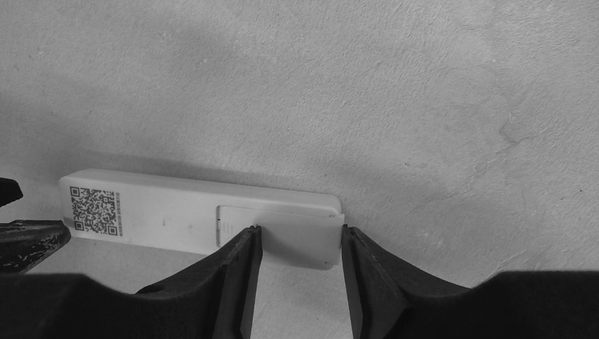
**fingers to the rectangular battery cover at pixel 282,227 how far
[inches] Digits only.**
0.4

